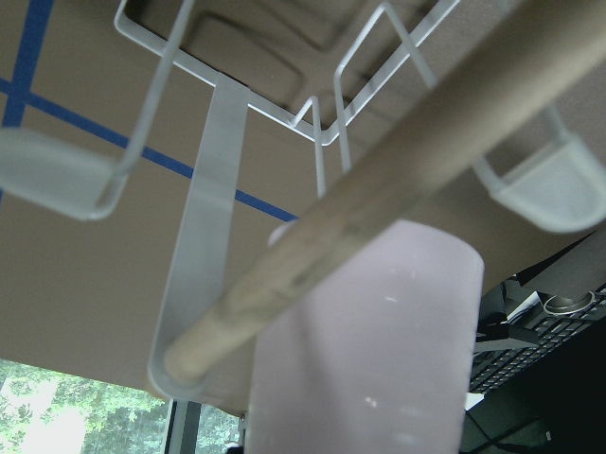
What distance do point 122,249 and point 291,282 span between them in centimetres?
30.6

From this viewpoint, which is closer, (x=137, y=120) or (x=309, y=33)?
(x=309, y=33)

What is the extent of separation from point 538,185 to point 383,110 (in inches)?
6.95

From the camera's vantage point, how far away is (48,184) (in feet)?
0.314

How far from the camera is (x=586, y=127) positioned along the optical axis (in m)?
0.276

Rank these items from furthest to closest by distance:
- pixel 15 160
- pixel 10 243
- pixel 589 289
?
pixel 589 289, pixel 10 243, pixel 15 160

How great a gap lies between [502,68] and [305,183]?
0.251 m

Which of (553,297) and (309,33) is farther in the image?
(553,297)

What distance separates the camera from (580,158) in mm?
93

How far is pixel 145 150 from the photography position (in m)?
0.286

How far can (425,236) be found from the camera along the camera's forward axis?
0.112 metres

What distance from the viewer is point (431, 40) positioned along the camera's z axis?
23.3cm

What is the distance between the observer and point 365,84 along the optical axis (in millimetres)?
252

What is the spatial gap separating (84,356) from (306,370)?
48.7cm

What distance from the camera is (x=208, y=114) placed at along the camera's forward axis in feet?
0.719

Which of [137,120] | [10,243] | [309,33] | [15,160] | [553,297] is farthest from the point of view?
[553,297]

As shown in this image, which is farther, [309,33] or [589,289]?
[589,289]

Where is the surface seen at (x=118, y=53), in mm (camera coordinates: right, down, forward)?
(-100, -93, 236)

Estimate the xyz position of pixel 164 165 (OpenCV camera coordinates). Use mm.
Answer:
(-94, -40, 296)

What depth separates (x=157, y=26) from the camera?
0.739 feet

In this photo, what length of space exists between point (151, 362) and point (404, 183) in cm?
9.7

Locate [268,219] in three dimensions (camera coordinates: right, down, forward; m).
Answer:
(-0.027, -0.004, 0.337)

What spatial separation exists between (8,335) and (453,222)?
468mm
